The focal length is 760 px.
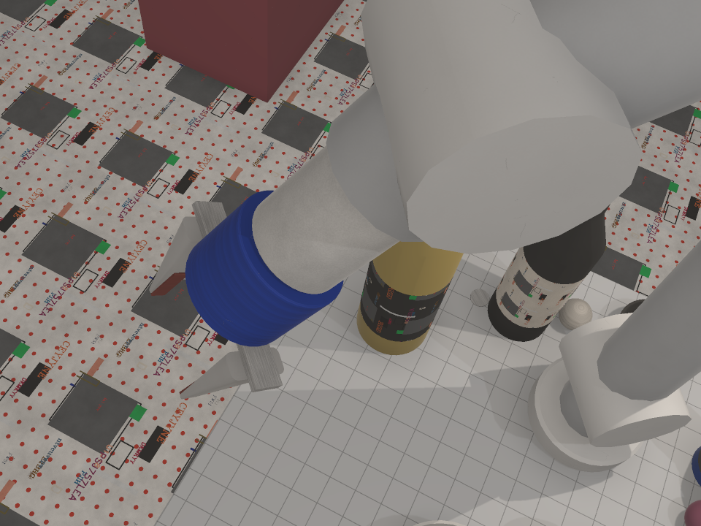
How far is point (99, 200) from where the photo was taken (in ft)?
6.44

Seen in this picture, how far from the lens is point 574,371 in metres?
0.78

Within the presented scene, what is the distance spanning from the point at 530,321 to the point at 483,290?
0.308 feet

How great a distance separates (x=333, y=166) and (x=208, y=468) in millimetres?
545

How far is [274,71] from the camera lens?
2.11 meters

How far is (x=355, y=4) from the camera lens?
7.916 feet

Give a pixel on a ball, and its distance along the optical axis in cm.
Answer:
(575,313), 90.6 cm

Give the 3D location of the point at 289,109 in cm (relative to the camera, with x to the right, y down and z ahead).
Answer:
(-17.5, -44.1, 217.5)

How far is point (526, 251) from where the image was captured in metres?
0.80

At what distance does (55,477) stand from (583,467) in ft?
3.94

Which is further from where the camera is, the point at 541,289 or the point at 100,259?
the point at 100,259

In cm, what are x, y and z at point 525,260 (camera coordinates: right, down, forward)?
(18.5, -0.3, 80.4)

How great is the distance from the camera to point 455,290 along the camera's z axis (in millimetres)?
949

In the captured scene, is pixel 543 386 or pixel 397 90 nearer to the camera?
pixel 397 90

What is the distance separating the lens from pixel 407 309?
2.592ft

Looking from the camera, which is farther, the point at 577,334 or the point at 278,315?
the point at 577,334

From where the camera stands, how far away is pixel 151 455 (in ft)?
5.44

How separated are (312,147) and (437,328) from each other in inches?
50.29
